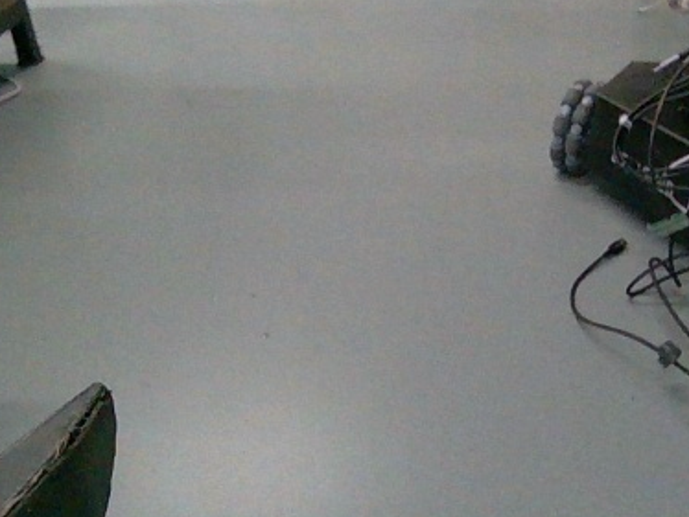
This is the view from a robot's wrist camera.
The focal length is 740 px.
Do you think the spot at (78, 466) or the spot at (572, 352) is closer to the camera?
spot at (78, 466)
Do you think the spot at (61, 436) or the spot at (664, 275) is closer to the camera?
spot at (61, 436)
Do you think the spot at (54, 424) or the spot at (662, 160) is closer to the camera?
spot at (54, 424)
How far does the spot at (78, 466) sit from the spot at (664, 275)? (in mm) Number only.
955
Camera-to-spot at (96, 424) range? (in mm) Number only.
93
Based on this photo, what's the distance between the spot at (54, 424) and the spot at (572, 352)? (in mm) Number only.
820
